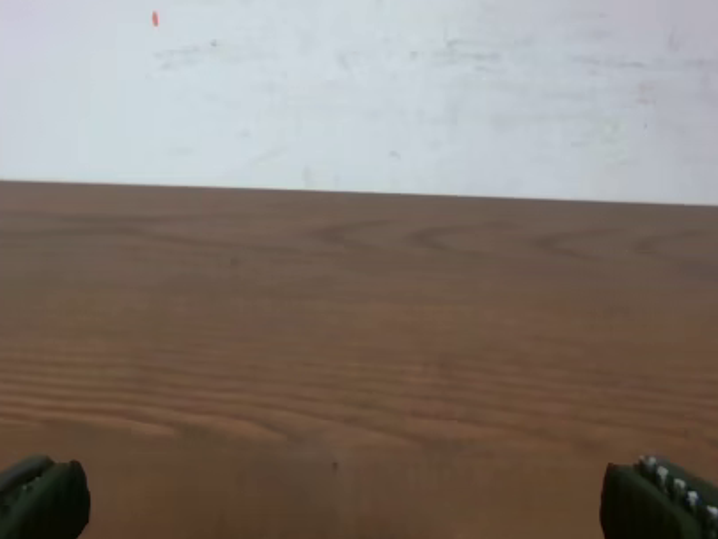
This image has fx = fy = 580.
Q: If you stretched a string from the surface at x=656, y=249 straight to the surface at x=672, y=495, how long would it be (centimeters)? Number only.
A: 51.2
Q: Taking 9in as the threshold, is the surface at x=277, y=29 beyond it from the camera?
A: yep
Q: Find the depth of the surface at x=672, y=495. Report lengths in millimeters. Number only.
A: 79
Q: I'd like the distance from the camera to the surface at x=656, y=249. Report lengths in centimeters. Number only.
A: 53.3
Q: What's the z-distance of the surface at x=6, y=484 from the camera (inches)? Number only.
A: 3.0
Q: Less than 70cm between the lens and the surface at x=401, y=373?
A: yep
